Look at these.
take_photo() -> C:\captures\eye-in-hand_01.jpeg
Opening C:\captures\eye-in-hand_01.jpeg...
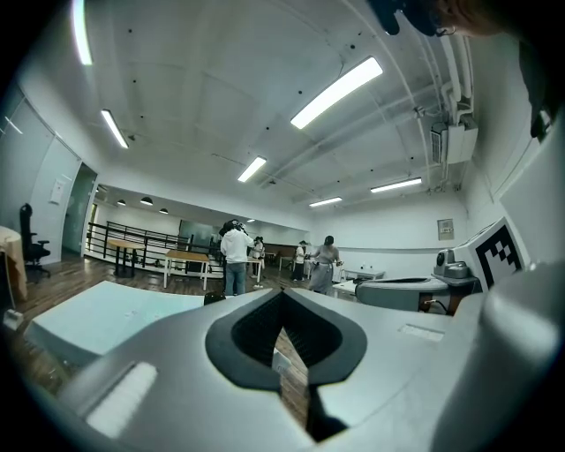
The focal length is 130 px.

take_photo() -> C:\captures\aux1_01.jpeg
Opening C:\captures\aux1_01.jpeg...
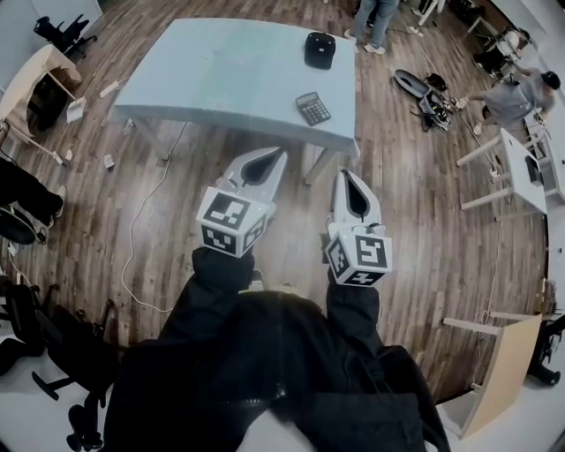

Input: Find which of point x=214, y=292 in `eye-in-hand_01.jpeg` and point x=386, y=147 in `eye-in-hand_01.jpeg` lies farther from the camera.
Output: It would be point x=386, y=147 in `eye-in-hand_01.jpeg`.
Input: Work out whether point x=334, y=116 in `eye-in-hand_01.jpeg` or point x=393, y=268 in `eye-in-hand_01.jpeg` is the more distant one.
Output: Point x=393, y=268 in `eye-in-hand_01.jpeg` is more distant.
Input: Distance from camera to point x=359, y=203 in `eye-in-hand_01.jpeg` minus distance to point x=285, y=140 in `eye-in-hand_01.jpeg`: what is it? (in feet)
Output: I'd say 6.1 ft.
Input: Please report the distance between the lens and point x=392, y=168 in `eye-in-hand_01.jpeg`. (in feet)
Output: About 8.8 ft from the camera.
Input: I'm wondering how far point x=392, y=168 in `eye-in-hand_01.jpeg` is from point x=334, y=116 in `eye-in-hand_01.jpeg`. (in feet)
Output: Best guess: 6.9 ft.
